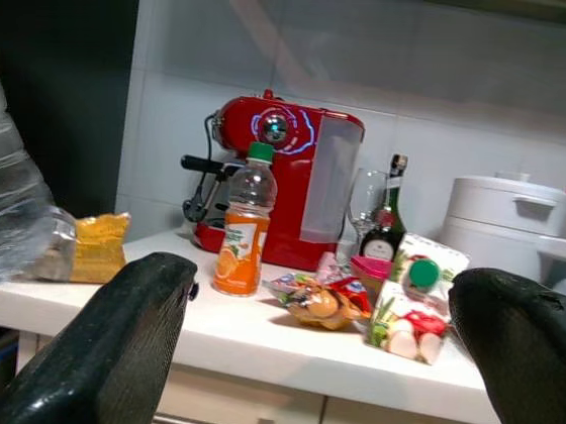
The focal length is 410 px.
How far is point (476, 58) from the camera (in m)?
0.87
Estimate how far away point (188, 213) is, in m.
0.75
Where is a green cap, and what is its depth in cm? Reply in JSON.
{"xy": [261, 151], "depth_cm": 49.8}
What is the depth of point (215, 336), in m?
0.38
